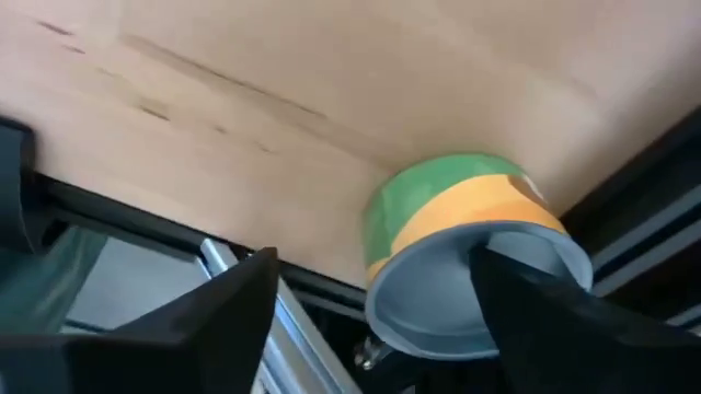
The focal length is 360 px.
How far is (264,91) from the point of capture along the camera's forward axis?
0.094 metres

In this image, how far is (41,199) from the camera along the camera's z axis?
11.8 centimetres

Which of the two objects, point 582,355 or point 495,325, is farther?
point 495,325

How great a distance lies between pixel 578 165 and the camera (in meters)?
0.109

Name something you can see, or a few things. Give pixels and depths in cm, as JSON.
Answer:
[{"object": "green-and-orange can", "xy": [439, 219], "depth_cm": 8.7}]

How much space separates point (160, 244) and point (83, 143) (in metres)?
0.042

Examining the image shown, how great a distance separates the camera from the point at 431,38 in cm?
8.6

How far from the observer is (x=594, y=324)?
62mm

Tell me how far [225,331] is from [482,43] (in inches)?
3.45

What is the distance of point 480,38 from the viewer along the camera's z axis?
0.086m

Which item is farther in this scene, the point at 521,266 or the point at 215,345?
the point at 521,266

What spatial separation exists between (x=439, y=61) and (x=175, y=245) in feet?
0.354

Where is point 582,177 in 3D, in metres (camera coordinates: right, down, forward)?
(0.074, -0.007, 0.112)

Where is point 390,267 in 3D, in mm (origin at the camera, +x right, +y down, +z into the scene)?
(11, 18, 92)

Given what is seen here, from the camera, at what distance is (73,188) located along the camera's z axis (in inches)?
4.53

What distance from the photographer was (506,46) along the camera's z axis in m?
0.087

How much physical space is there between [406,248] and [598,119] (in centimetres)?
6.7
